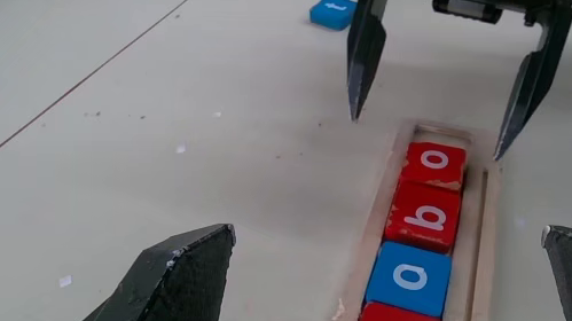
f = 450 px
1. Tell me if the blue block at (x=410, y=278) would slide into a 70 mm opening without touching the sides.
Yes.
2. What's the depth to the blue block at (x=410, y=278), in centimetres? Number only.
18.3
